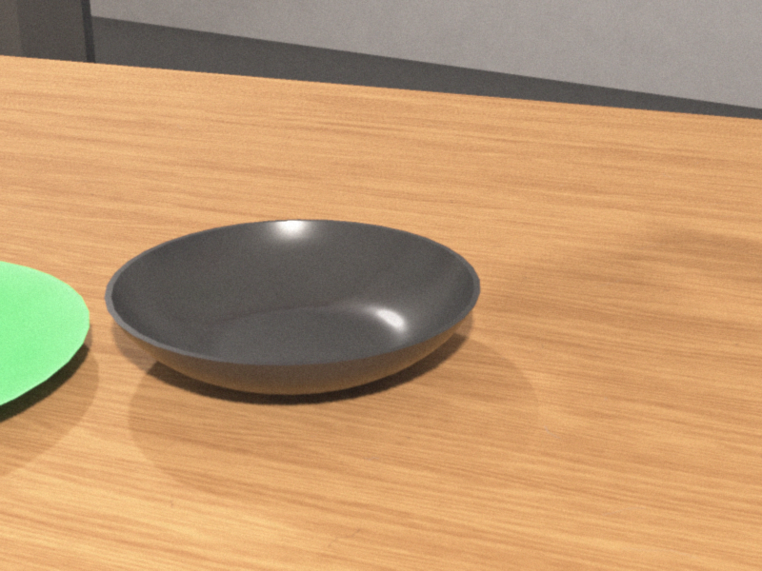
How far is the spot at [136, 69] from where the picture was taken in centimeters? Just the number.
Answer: 111.0
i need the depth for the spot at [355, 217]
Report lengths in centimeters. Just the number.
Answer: 74.4
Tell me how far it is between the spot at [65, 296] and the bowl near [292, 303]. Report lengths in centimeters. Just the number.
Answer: 11.1
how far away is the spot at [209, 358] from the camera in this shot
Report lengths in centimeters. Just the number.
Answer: 48.6
